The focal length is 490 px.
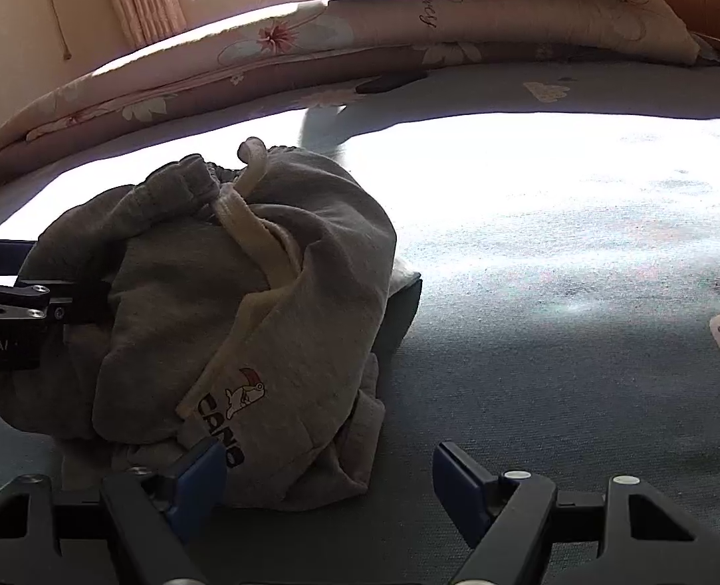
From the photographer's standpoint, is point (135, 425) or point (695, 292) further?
point (695, 292)

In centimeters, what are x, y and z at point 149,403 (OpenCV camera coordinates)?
(-8.8, 4.6, 19.1)

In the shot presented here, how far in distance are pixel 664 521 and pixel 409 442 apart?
0.16 m

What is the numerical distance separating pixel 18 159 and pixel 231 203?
4.528 feet

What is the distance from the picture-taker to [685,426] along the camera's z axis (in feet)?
0.64

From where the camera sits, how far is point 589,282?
11.62 inches

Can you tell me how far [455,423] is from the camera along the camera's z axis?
229 millimetres

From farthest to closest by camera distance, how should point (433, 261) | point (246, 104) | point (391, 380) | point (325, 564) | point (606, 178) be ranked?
point (246, 104)
point (606, 178)
point (433, 261)
point (391, 380)
point (325, 564)

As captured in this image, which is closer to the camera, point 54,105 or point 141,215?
point 141,215

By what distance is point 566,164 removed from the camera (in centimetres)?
44.4

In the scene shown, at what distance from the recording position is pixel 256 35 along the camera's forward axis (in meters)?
0.96

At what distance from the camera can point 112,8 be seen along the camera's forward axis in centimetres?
222.5

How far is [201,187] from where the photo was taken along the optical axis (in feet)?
0.71

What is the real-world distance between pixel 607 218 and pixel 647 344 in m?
0.14

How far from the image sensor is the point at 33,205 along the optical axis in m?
0.78

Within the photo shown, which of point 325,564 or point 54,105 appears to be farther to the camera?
point 54,105

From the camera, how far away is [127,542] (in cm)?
6.2

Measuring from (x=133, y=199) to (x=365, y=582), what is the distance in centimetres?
19.3

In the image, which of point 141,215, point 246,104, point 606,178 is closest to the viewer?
point 141,215

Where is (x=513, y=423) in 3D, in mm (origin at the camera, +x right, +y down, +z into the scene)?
(74, 61, 223)

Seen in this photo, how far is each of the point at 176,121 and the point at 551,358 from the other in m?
1.03

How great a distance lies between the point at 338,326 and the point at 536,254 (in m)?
0.18

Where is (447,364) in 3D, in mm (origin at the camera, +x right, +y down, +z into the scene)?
(47, 38, 262)
